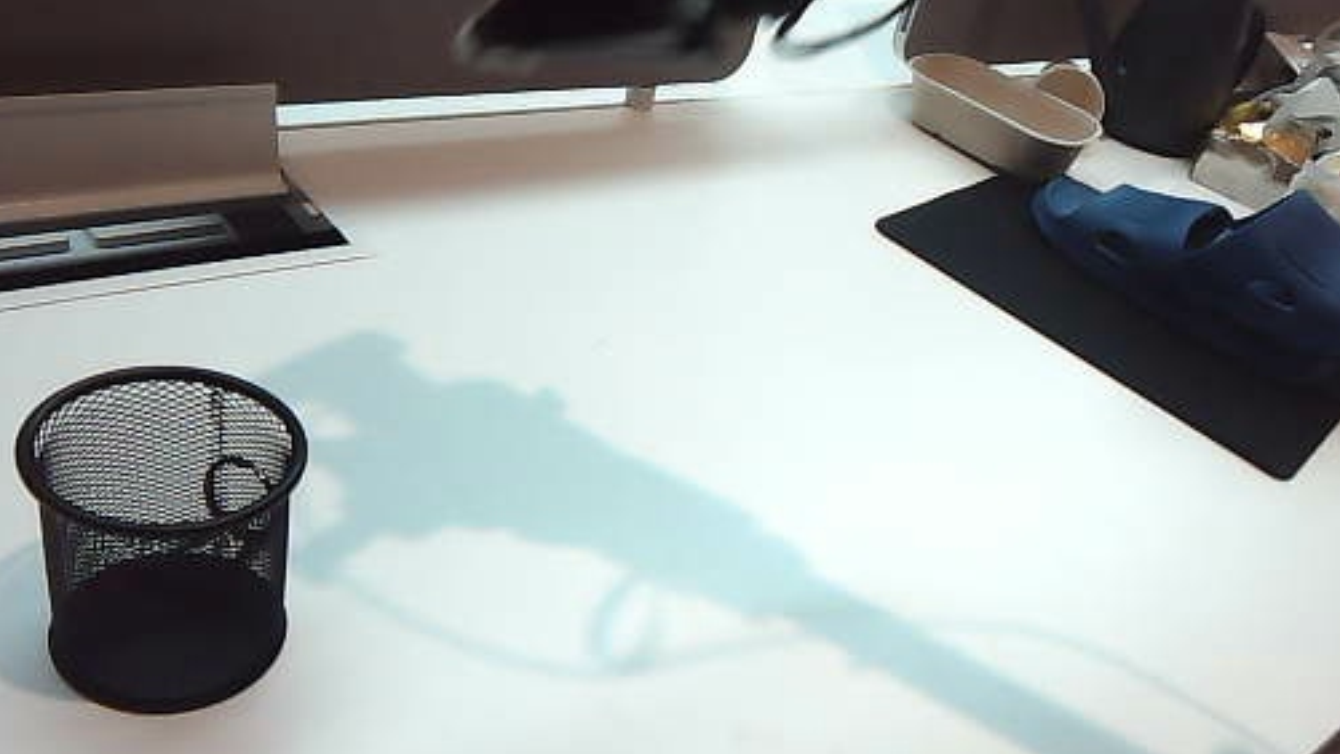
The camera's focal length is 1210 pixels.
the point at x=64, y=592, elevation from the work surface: 3.5cm
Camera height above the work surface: 40.4cm
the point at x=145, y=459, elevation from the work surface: 6.5cm
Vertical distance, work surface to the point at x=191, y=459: 6.3cm
